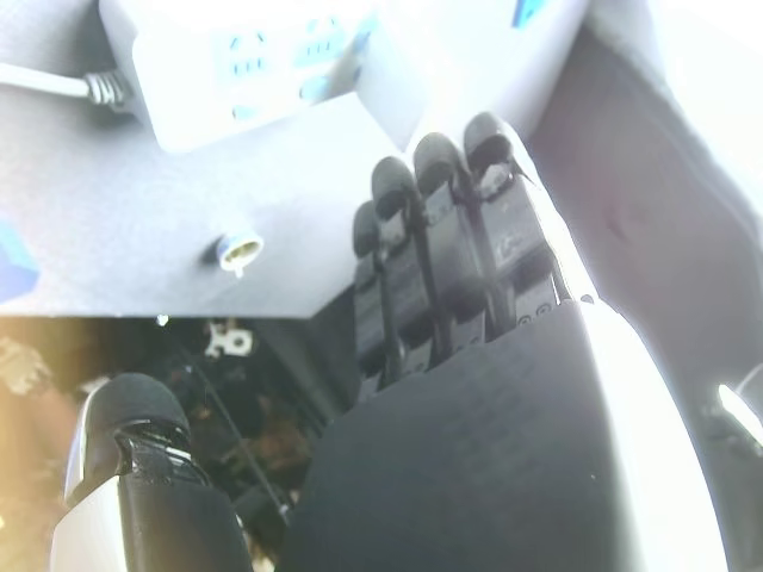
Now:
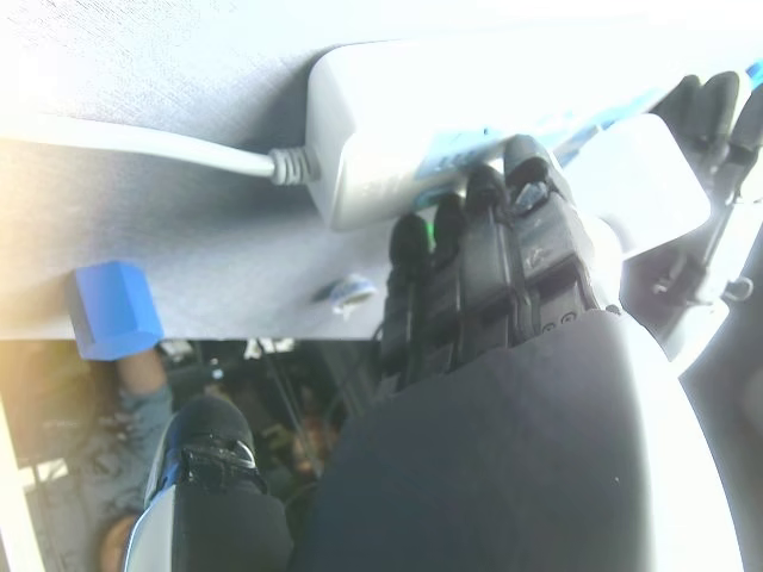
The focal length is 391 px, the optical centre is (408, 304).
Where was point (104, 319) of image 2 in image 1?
out of view
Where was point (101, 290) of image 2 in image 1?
out of view
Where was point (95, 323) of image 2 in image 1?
out of view
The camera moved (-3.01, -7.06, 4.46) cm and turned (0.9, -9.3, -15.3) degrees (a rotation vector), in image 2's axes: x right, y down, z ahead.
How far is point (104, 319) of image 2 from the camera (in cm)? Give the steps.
In image 1: out of view, so can't triangulate
Depth: about 15.8 cm
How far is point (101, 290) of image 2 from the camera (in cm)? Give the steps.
In image 1: out of view, so can't triangulate
Depth: about 16.0 cm
